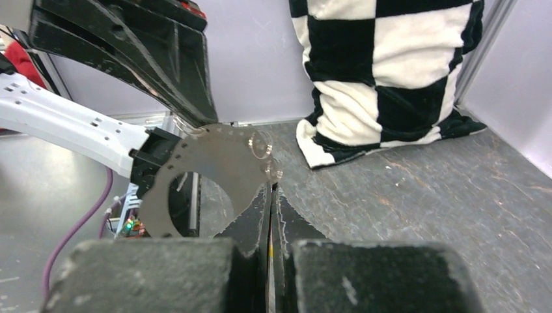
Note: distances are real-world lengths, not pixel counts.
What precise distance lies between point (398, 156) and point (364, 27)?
0.940 ft

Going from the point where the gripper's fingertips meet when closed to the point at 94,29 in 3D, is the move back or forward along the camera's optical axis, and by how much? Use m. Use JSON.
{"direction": "forward", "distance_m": 0.021}

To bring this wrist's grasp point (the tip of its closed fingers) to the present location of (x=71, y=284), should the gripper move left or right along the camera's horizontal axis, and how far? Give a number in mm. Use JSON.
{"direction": "left", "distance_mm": 20}

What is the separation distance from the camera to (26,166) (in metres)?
0.552

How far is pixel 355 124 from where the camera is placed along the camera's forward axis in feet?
1.826

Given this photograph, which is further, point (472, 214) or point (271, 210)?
point (472, 214)

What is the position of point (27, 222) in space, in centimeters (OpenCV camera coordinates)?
(-40.8, 10.7, 46.0)

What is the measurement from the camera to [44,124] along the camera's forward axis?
35.9cm

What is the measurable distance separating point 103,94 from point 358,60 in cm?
56.9

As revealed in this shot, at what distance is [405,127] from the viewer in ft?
1.867

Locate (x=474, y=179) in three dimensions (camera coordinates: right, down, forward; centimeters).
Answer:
(40.1, 4.4, 56.1)

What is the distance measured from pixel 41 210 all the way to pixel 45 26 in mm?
440

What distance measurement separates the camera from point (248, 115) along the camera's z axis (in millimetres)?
753

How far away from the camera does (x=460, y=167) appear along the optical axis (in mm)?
587

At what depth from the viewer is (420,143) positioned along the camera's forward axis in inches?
23.70

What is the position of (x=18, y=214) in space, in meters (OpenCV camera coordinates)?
(-0.432, 0.095, 0.471)

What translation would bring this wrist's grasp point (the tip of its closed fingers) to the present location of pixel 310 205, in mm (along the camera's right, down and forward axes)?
(67, 69, 356)

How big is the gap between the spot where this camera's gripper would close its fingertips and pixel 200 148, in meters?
0.060

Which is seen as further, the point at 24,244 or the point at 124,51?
the point at 24,244

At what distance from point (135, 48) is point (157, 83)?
0.96 inches

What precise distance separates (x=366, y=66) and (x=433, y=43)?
4.23 inches

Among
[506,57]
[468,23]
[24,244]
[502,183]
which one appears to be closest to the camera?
[24,244]

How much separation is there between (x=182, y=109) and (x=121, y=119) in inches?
23.17

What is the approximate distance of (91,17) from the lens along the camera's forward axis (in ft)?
0.545

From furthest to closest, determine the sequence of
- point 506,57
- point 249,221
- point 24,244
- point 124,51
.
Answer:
point 506,57 > point 24,244 > point 124,51 > point 249,221

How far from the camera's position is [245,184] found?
17.7 centimetres

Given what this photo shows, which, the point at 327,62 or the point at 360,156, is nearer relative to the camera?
the point at 327,62
